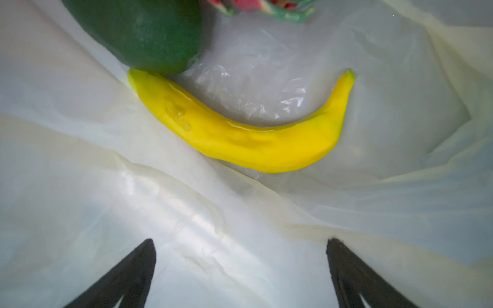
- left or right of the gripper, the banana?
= right
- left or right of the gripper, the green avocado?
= left
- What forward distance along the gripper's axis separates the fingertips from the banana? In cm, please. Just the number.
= 4.5
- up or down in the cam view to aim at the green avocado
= up
